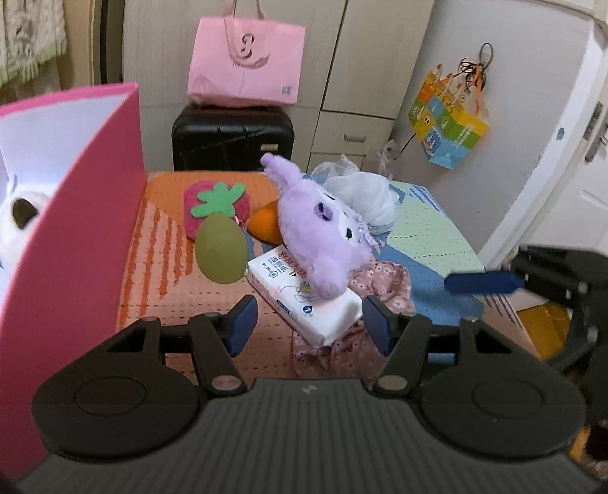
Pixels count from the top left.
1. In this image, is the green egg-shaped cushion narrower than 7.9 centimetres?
yes
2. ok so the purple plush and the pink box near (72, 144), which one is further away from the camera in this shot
the pink box
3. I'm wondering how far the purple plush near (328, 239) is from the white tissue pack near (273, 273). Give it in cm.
5.3 centimetres
